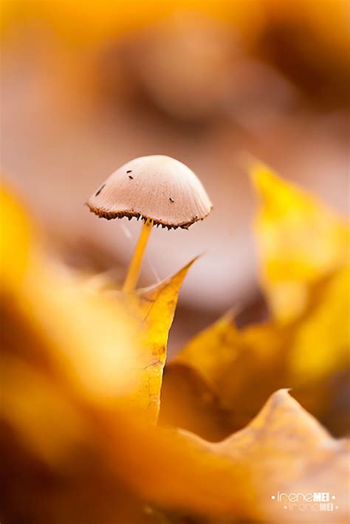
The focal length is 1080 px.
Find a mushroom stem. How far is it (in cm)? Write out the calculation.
Location: (137, 257)
Endpoints: (127, 292), (149, 218)
Apparent size = √((149 − 127)² + (292 − 218)²) = 77 px
Physical size ≈ 1.3 cm
Distance = focal length × physical size ÷ apparent size = 1080 × 1.3 ÷ 77 = 18.2 cm
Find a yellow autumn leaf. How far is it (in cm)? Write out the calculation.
Location: (153, 337)
Endpoints: (148, 418), (159, 283)
Apparent size = √((159 − 148)² + (418 − 283)²) = 135 px
Physical size ≈ 2.0 cm
Distance = focal length × physical size ÷ apparent size = 1080 × 2.0 ÷ 135 = 16.0 cm
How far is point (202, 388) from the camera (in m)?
0.186
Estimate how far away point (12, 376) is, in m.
0.156
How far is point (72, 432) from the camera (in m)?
0.157
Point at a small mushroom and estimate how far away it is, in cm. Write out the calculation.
Location: (151, 199)
Endpoints: (107, 218), (196, 176)
Apparent size = √((196 − 107)² + (218 − 176)²) = 98 px
Physical size ≈ 1.5 cm
Distance = focal length × physical size ÷ apparent size = 1080 × 1.5 ÷ 98 = 16.5 cm
